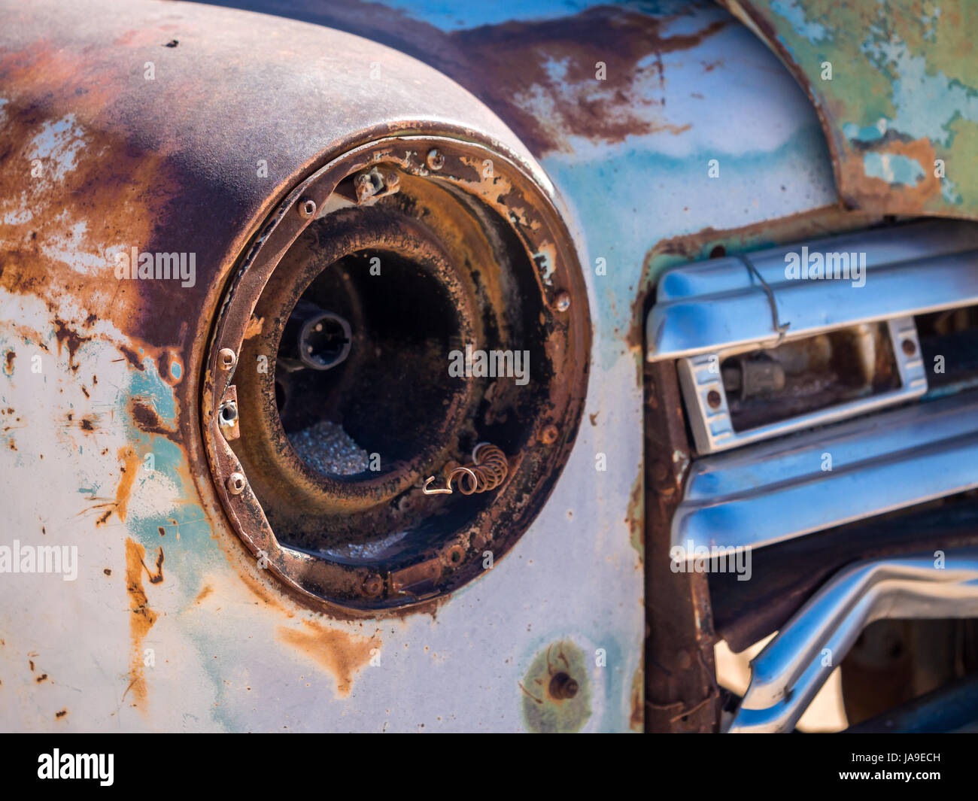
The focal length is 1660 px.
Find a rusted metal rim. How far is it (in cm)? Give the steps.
Location: (526, 453)
Edges: (354, 613), (479, 148)
Span in pixels = √((479 - 354)² + (613 - 148)²) = 482 px
Physical span ≈ 20.2 cm
Depth = focal length · physical span / span in pixels = 1660 · 20.2 / 482 = 69.6 cm
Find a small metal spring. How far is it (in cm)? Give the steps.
Location: (475, 472)
Edges: (426, 494), (505, 458)
Span in pixels = √((505 - 426)² + (494 - 458)²) = 87 px
Physical span ≈ 3.8 cm
Depth = focal length · physical span / span in pixels = 1660 · 3.8 / 87 = 72.5 cm
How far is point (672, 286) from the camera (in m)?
0.758
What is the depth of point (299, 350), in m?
0.688
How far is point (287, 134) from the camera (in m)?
0.640
